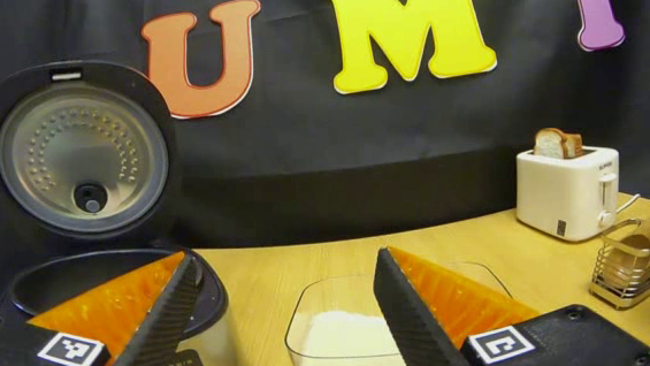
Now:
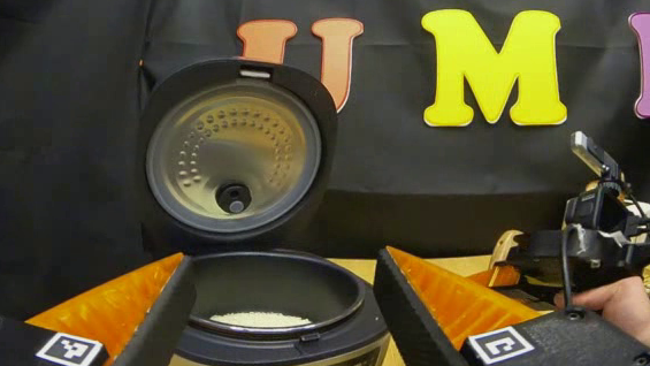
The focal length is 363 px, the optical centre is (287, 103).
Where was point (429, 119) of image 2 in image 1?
[340, 87]
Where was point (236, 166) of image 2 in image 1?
[85, 166]
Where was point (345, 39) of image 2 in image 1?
[243, 20]
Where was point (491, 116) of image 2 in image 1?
[408, 73]
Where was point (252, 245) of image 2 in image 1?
[125, 243]
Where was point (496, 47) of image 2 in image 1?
out of view
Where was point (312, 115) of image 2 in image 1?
[140, 106]
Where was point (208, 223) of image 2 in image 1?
[79, 225]
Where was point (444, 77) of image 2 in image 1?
[349, 40]
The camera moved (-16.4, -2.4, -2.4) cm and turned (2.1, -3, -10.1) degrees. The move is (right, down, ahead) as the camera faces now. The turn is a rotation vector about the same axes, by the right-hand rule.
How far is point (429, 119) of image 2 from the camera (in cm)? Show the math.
Same point in image 1: (340, 87)
Lens distortion: too large to triangulate
Depth ≈ 76.5 cm
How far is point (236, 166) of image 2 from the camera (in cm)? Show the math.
Same point in image 1: (85, 166)
Lens distortion: too large to triangulate
Depth ≈ 39.4 cm
